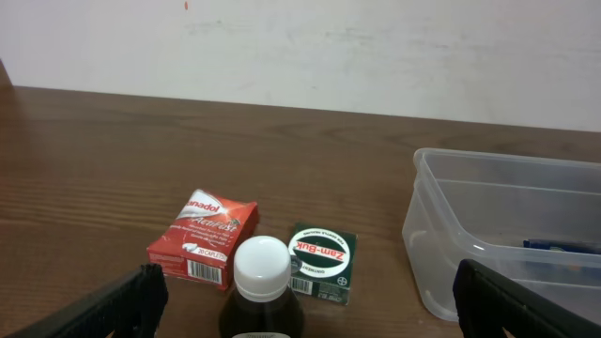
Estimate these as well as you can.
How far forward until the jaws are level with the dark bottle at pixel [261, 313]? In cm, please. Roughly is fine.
4 cm
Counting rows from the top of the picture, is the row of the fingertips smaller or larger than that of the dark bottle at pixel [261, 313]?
smaller
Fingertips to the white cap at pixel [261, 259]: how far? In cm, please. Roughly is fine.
7 cm
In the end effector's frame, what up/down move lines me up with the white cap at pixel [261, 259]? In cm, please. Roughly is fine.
down 4 cm
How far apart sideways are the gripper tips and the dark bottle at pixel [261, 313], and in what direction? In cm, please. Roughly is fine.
left 2 cm
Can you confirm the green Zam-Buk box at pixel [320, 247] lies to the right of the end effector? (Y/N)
Y
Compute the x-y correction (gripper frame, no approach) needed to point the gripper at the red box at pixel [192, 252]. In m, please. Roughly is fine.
left 0.09 m, down 0.10 m
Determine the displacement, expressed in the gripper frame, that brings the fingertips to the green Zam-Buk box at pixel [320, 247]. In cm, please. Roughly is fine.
right 2 cm, down 11 cm, forward 15 cm
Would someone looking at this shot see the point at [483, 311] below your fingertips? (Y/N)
Y
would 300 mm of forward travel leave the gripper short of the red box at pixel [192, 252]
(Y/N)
N
